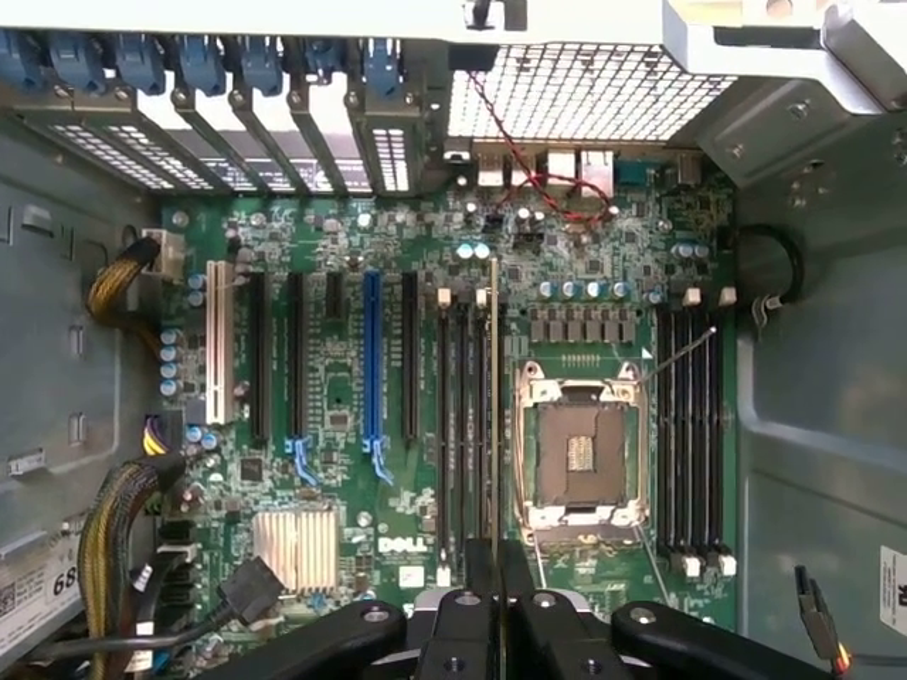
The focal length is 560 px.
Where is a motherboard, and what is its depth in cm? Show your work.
Position in the image: (401, 381)
Endpoints: (180, 433), (734, 389)
Size in the image = √((734 - 180)² + (433 - 389)²) = 556 px
Real size ≈ 31.2 cm
Depth = focal length × real size / size in the image = 560 × 31.2 / 556 = 31.4 cm
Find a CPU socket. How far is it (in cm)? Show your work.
Position in the image: (581, 431)
Endpoints: (581, 380), (581, 541)
Size in the image = 541 - 380 = 161 px
Real size ≈ 9.1 cm
Depth = focal length × real size / size in the image = 560 × 9.1 / 161 = 31.7 cm
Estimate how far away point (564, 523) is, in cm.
31.3
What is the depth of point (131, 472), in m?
0.231
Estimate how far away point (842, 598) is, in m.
0.240
